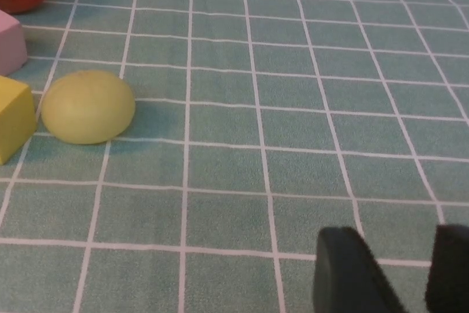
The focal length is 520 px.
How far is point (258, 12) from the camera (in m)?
0.462
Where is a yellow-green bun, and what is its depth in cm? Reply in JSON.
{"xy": [87, 105], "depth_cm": 30.1}
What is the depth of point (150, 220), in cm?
28.4
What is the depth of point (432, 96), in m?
0.384
